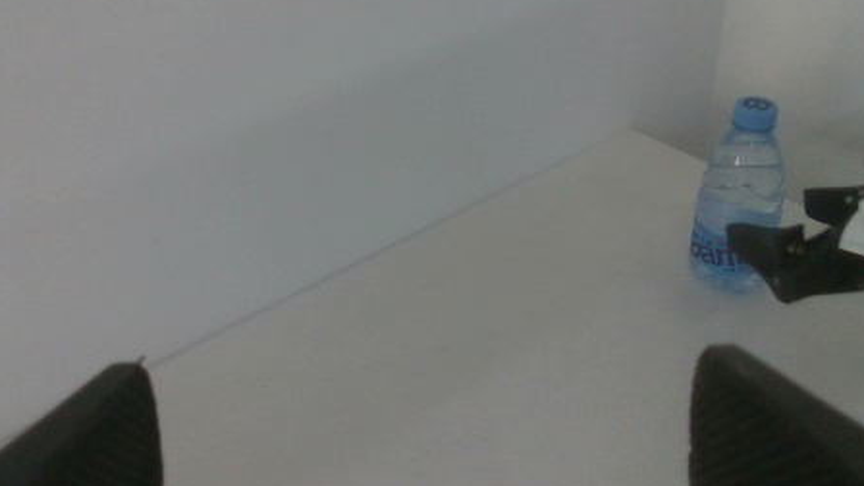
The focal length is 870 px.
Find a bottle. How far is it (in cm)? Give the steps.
Pixel: (739, 195)
Endpoints: (719, 286), (765, 99)
Size in the image = sqrt((765 - 719)^2 + (286 - 99)^2) = 193 px
True size: about 16.1 cm
Depth = focal length * true size / size in the image = 870 * 16.1 / 193 = 72.6 cm
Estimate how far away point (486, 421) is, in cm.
65.7
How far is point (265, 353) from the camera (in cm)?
72.9
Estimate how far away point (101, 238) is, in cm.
62.0
